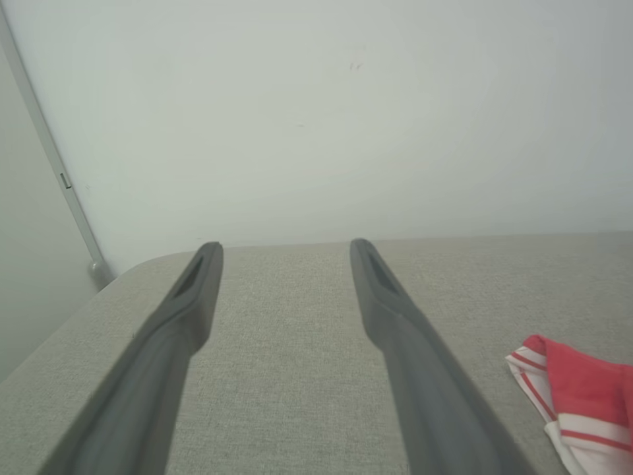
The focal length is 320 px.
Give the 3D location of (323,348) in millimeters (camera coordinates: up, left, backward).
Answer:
(-103, -7, -303)

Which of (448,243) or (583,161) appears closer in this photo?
(448,243)

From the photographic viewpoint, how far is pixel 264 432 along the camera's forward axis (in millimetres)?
237

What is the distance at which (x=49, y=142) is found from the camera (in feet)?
2.238

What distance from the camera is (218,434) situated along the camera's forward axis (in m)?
0.238

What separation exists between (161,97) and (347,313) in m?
0.575

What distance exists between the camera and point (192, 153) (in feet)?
2.205

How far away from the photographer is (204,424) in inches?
9.71

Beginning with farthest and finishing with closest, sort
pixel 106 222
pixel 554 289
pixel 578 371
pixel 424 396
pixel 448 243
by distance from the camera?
pixel 106 222, pixel 448 243, pixel 554 289, pixel 578 371, pixel 424 396

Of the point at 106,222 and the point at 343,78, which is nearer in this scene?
the point at 343,78

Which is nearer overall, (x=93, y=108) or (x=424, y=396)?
(x=424, y=396)

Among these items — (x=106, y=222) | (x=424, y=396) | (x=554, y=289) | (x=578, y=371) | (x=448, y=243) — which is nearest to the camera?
(x=424, y=396)

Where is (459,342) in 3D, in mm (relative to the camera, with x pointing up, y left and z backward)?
(-92, -126, -291)

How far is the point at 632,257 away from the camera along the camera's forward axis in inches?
15.14

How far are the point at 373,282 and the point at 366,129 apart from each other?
574 mm

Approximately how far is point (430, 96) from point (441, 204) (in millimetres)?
211

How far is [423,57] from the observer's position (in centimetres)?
54.6

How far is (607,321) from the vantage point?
29.4cm

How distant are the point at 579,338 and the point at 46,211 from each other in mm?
934

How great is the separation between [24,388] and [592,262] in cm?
63.9

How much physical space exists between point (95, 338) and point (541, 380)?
0.437m

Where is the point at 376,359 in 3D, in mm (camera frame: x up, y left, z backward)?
(-106, -52, -284)

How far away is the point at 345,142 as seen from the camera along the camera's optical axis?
62.6 cm
